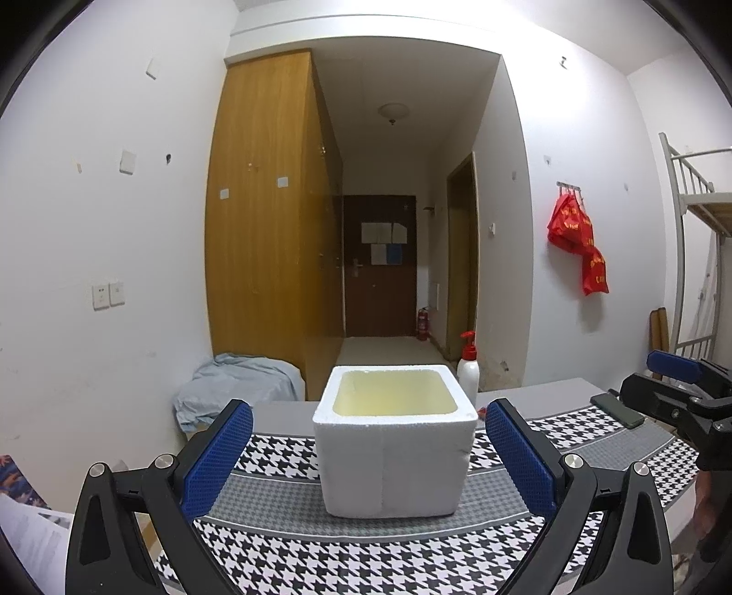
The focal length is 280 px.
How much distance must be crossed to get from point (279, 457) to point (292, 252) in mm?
1194

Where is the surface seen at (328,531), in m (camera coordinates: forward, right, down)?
(0.284, -0.051, 0.274)

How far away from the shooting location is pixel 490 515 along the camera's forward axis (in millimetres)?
289

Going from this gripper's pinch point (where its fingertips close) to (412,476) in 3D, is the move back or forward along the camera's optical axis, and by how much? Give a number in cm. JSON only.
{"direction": "forward", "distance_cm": 15.8}

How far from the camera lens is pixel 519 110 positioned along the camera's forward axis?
1.162m

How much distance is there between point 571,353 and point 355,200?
3.378 meters

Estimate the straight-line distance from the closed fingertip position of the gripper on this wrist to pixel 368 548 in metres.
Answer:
0.275

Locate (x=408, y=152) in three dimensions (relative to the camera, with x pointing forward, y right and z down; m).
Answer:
(3.302, 0.548, -2.234)

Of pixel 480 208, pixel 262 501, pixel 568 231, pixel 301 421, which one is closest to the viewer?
pixel 262 501

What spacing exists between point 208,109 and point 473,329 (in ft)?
8.478

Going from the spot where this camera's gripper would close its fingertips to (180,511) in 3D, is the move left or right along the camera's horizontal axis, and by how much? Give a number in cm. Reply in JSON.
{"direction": "left", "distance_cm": 4.6}

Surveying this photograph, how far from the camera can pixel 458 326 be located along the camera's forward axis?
9.780 feet

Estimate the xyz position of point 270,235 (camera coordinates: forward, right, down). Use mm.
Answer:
(1420, -532, -453)

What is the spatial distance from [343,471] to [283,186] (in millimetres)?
1470

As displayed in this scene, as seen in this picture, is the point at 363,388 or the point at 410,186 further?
the point at 410,186

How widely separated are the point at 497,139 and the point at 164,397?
251.3 cm

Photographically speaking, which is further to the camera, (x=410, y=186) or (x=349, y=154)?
(x=410, y=186)

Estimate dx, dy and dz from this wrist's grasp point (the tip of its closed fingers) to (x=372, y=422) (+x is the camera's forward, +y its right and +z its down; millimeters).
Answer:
(148, 4, 73)

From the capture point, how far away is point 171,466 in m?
0.061

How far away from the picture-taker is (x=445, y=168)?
2.806 m

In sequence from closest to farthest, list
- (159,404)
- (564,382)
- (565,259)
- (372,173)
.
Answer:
(564,382) → (159,404) → (565,259) → (372,173)

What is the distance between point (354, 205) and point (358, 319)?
5.470 feet

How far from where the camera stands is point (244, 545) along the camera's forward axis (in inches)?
9.51

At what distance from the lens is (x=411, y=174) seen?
3.709m

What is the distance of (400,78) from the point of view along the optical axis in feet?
5.269

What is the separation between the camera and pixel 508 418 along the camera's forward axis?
91 mm

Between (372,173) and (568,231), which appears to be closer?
(568,231)
